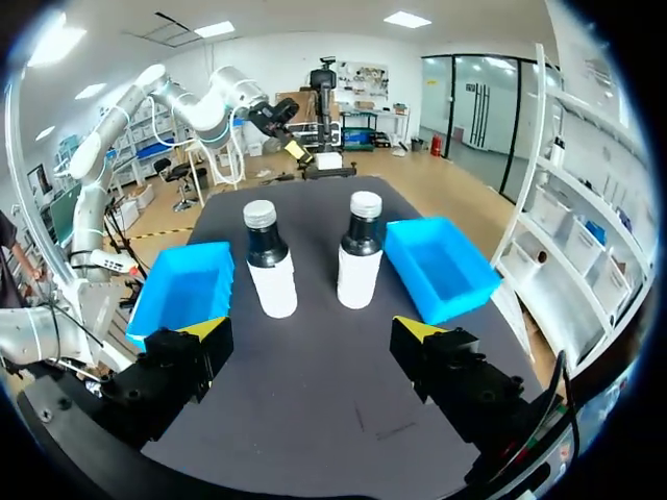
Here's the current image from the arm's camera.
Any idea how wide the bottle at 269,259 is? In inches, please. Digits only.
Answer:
2.3
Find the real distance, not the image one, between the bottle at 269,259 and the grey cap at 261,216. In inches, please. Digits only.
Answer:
2.4
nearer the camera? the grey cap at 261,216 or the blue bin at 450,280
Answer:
grey cap
